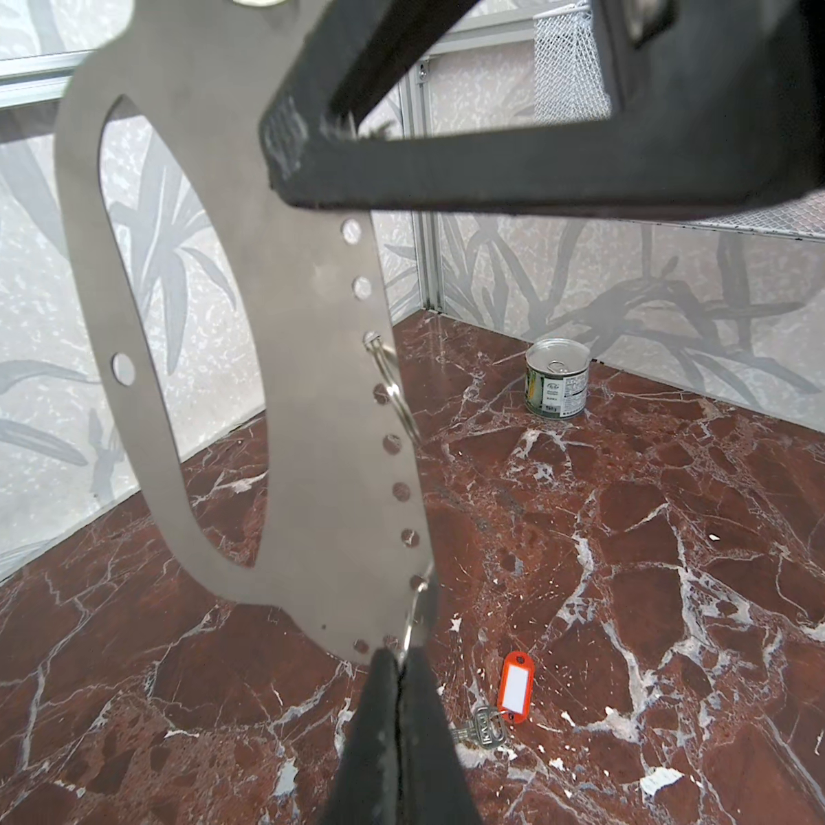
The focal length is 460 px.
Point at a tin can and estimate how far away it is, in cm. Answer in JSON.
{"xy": [557, 356], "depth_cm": 55.4}
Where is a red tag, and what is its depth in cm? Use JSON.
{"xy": [515, 683], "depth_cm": 34.2}
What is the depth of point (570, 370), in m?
0.531
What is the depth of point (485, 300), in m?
0.823
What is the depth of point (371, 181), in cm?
7.8
